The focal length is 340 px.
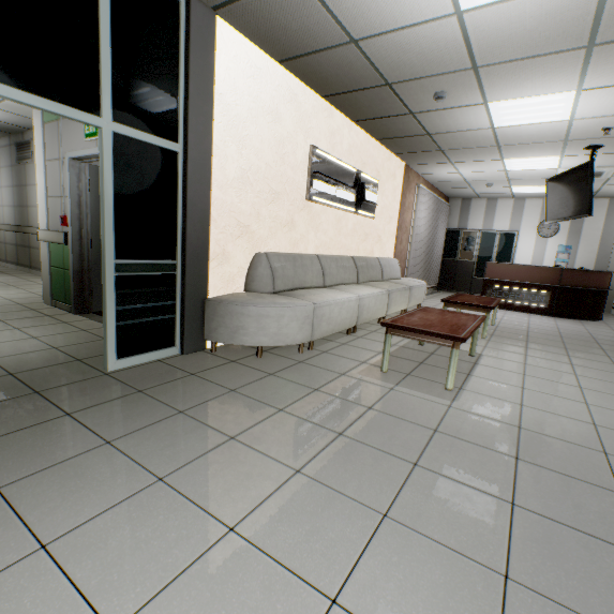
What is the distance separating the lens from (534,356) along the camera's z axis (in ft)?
15.2

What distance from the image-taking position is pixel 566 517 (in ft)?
5.60

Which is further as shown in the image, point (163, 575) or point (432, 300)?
point (432, 300)

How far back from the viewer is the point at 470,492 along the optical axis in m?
1.83

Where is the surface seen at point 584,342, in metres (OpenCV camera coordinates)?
(4.67, 0.59, 5.79)

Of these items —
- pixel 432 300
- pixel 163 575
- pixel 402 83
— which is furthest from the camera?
pixel 432 300

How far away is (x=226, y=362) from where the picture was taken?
136 inches

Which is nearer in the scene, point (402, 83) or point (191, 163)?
point (191, 163)

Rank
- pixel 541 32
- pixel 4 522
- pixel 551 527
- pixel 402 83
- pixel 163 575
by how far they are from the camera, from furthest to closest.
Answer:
pixel 402 83 → pixel 541 32 → pixel 551 527 → pixel 4 522 → pixel 163 575

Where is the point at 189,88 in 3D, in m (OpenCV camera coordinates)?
(-1.08, -1.99, 3.12)

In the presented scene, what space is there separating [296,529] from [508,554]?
0.91 m

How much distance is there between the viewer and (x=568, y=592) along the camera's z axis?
131 centimetres

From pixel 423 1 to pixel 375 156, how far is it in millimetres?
3854

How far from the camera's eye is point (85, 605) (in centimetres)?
112

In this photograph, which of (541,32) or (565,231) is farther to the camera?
(565,231)

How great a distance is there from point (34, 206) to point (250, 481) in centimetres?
935

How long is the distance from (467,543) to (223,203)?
137 inches

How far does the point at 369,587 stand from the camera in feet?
4.14

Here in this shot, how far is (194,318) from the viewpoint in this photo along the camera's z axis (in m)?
3.59

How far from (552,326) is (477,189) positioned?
5.05m

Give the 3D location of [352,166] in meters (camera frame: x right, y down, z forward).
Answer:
(0.76, -2.39, 5.85)

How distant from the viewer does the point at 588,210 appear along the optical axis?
18.0 ft

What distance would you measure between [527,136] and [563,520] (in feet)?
20.0
